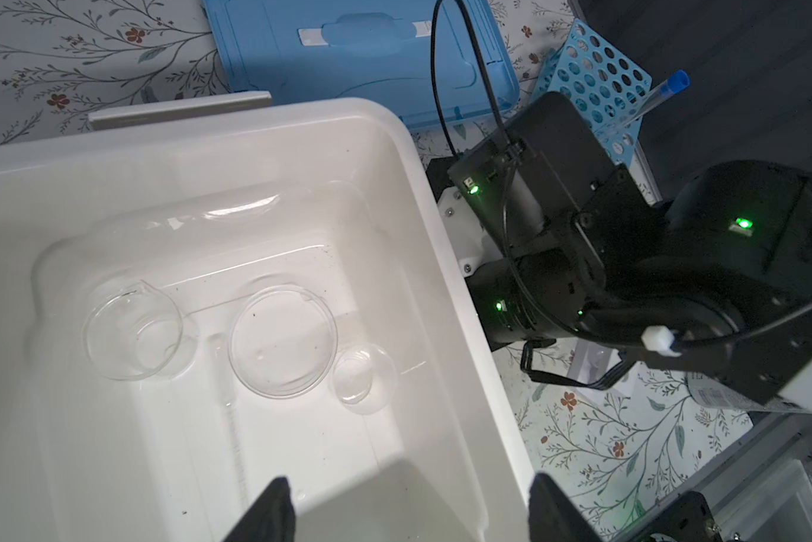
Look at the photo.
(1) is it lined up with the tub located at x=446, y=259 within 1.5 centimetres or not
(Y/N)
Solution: N.
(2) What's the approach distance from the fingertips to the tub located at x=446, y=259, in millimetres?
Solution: 150 millimetres.
